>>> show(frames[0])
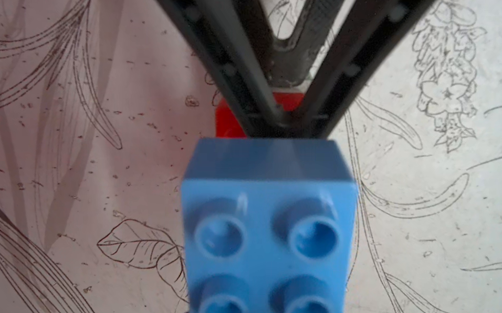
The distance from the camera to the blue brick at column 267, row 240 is 0.064m.
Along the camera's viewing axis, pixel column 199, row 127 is 0.165m out.
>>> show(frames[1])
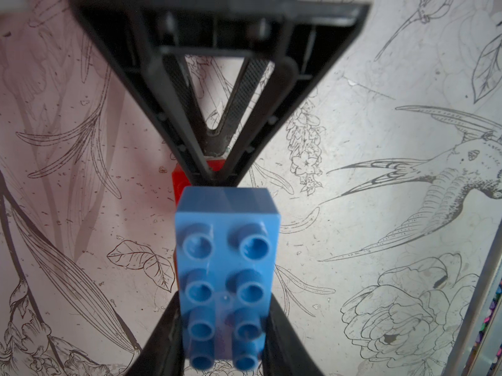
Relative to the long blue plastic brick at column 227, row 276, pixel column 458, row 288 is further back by 0.169m.
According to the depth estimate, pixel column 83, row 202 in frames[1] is 0.156m from the camera.
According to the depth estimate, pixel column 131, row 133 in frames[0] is 0.169m from the camera.
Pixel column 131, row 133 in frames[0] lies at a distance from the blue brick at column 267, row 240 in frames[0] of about 0.123m.
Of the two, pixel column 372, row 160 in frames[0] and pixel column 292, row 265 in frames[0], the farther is pixel column 372, row 160 in frames[0].
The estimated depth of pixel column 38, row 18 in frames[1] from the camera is 0.116m.
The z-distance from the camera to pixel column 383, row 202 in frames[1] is 0.194m.
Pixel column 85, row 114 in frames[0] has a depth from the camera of 0.168m.
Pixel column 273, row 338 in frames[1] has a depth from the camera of 0.072m.
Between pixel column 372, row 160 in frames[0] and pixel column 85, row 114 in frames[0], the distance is 0.135m.
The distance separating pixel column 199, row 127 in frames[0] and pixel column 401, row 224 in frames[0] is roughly 0.109m.
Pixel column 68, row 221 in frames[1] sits 0.159m from the camera.
